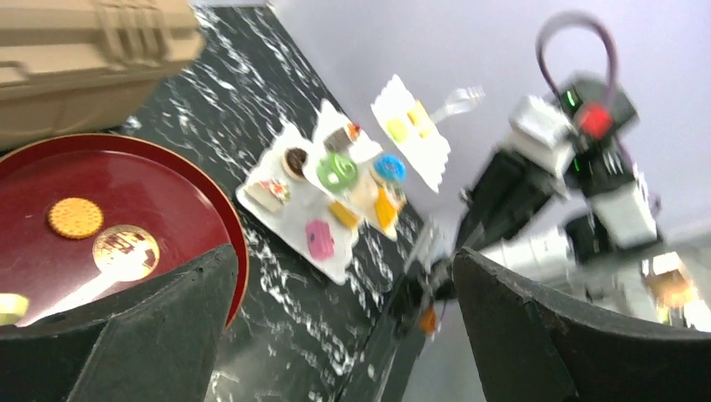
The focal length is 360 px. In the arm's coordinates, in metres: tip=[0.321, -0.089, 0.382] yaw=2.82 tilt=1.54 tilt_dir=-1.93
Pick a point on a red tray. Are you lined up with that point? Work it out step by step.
Red tray: pixel (171, 218)
Going straight down, the gripper lands at: (86, 378)
Error right in the image ~ 0.025 m
Error up in the image ~ 0.203 m
Image right, in the arm's axes = (cos(yaw), sin(yaw)) = (cos(2.82), sin(2.82)) = (-0.949, 0.316)
Image up, in the arm's axes = (-sin(yaw), cos(yaw)) = (-0.316, -0.949)
Move = error right * image right + error up * image up = 0.025 * (-0.949, 0.316) + 0.203 * (-0.316, -0.949) = (-0.088, -0.185) m
New position = tip + move = (0.321, -0.089) + (-0.088, -0.185) = (0.233, -0.274) m
Distance to move = sqrt((-0.088)**2 + (-0.185)**2) = 0.205 m
Lined up (within 0.02 m)? 0.205 >= 0.02, so no
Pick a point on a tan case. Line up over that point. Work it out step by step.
Tan case: pixel (90, 50)
Going straight down, the gripper lands at: (86, 378)
Error right in the image ~ -0.129 m
Error up in the image ~ 0.212 m
Image right, in the arm's axes = (cos(yaw), sin(yaw)) = (cos(2.82), sin(2.82)) = (-0.949, 0.316)
Image up, in the arm's axes = (-sin(yaw), cos(yaw)) = (-0.316, -0.949)
Move = error right * image right + error up * image up = -0.129 * (-0.949, 0.316) + 0.212 * (-0.316, -0.949) = (0.055, -0.242) m
New position = tip + move = (0.321, -0.089) + (0.055, -0.242) = (0.376, -0.331) m
Distance to move = sqrt(0.055**2 + (-0.242)**2) = 0.248 m
Already lined up (within 0.02 m)? 0.248 >= 0.02, so no
